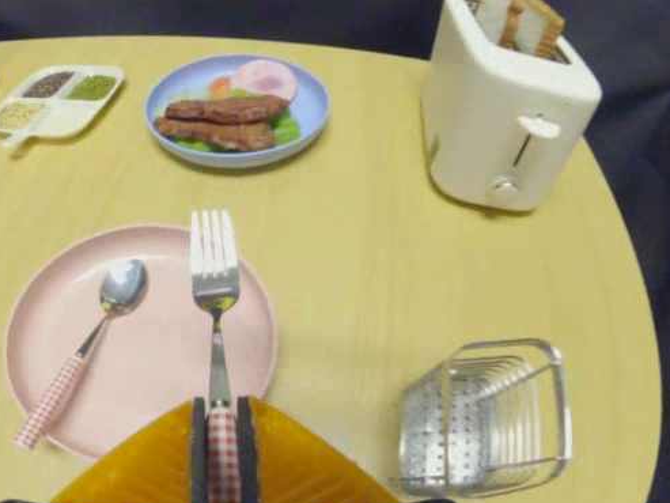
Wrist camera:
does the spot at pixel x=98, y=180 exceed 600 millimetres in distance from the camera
No.

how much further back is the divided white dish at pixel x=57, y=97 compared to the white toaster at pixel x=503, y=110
109 millimetres.

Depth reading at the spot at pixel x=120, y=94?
473 millimetres.

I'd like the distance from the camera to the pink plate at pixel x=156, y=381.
284 millimetres.

